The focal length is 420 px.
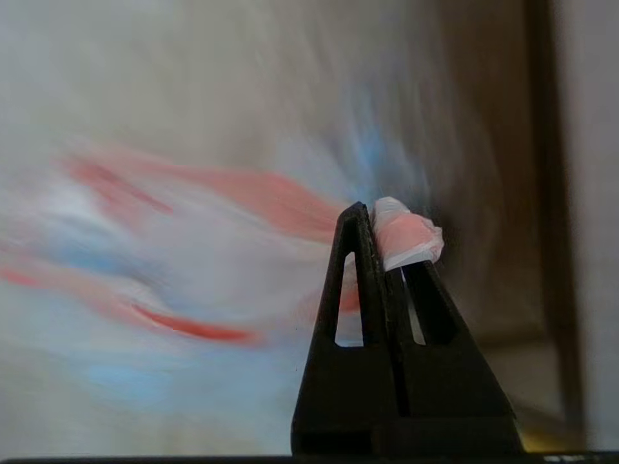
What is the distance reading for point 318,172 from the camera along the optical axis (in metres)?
0.469

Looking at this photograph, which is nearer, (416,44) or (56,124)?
(56,124)

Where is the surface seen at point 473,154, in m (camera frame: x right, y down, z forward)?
(0.195, -0.092, 0.477)

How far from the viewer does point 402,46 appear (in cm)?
48.5

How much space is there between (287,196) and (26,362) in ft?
0.939

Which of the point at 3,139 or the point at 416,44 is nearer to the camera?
the point at 3,139

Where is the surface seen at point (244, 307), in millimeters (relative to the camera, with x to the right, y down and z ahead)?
(-69, 81, 448)

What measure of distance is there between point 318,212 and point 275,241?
0.057 meters

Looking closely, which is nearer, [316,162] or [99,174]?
[99,174]

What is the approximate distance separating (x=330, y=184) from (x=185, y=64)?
0.196 m

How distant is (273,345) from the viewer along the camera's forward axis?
45.7 centimetres

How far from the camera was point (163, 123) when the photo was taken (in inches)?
16.88

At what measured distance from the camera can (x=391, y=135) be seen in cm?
45.4

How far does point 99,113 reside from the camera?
0.408m

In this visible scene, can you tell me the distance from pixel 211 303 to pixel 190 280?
3.2 cm

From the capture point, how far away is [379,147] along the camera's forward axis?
1.419 feet

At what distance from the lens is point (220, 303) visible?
439 mm

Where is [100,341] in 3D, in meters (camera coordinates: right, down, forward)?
(-0.196, 0.103, 0.399)

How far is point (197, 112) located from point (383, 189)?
21.0 centimetres

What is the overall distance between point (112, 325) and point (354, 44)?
15.85 inches

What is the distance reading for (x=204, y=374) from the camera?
430 mm
